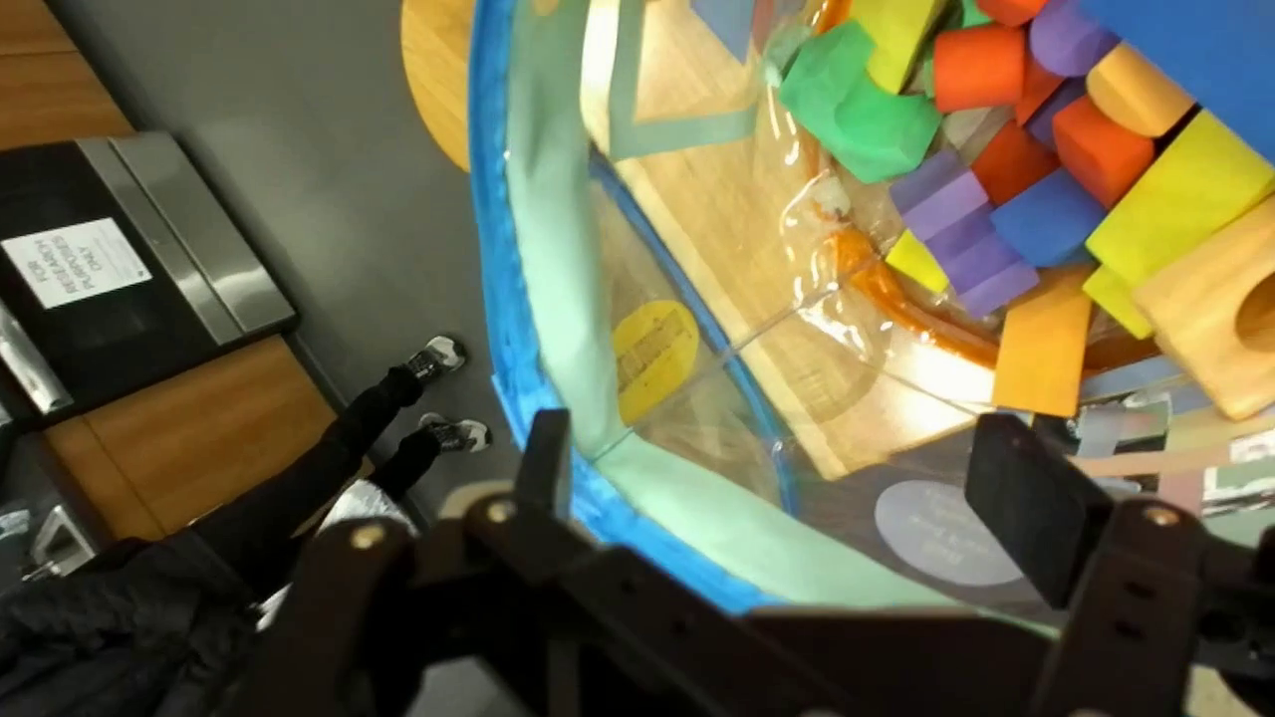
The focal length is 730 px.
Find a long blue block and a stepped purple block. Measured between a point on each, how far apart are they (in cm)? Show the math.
Long blue block: at (1047, 220), depth ~ 33.8 cm
Stepped purple block: at (936, 195), depth ~ 35.2 cm
Offset in the image plane ~ 4.8 cm
Depth offset = 35.2 - 33.8 = 1.4 cm
Distance = sqrt(offset in the image plane**2 + depth offset**2) = sqrt(4.8**2 + 1.4**2) = 5.0 cm
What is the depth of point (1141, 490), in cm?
29.3
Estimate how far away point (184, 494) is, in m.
1.908
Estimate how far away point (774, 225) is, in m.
0.467
